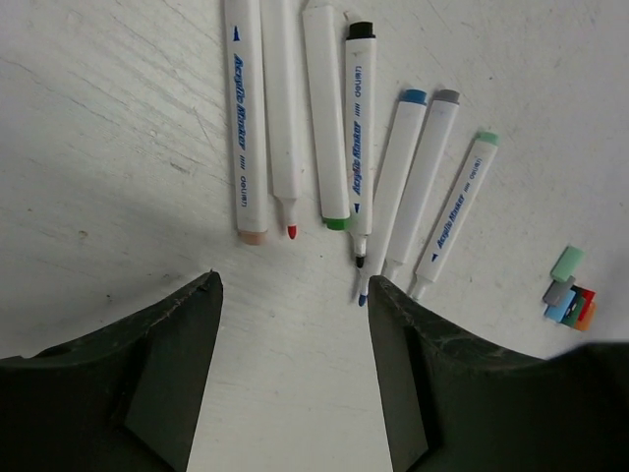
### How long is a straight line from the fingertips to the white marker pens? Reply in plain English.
7.0 cm from the fingertips.

